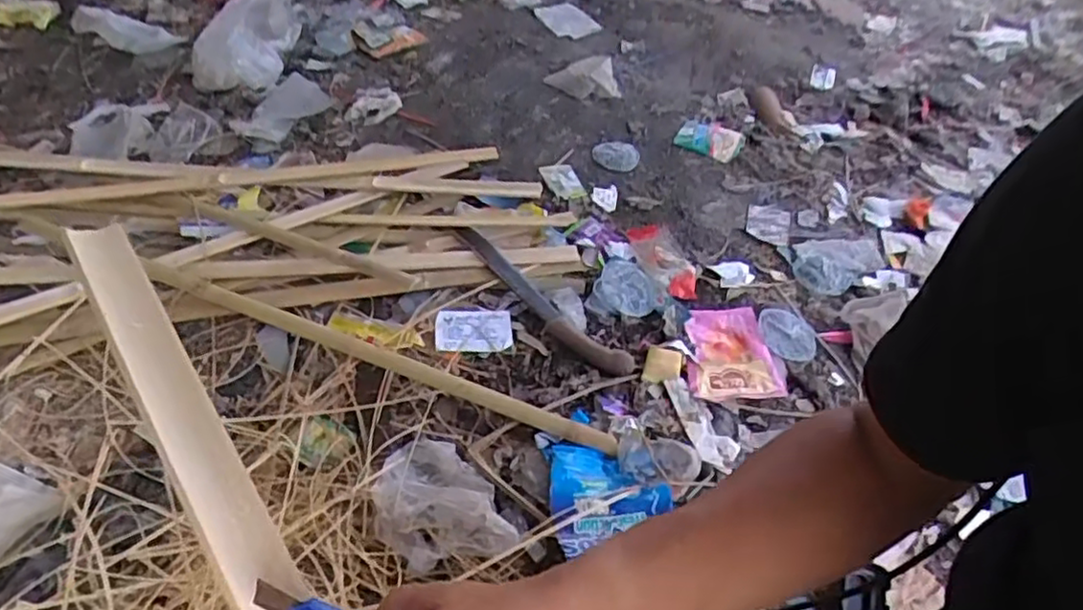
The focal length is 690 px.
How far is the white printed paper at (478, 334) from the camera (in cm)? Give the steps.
Edge pixels: (434, 331), (512, 331)
Physical size ≈ 11.3 cm
Size in pixels = 512 − 434 = 78 px
Depth = focal length × physical size / size in pixels = 690 × 11.3 / 78 = 100.0 cm
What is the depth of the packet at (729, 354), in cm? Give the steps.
Edge pixels: (687, 372), (783, 372)
Physical size ≈ 14.2 cm
Size in pixels = 783 − 687 = 96 px
Depth = focal length × physical size / size in pixels = 690 × 14.2 / 96 = 102.1 cm
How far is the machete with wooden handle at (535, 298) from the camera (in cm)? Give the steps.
Edge pixels: (453, 229), (630, 373)
Physical size ≈ 34.4 cm
Size in pixels = √((630 − 453)² + (373 − 229)²) = 228 px
Depth = focal length × physical size / size in pixels = 690 × 34.4 / 228 = 104.1 cm
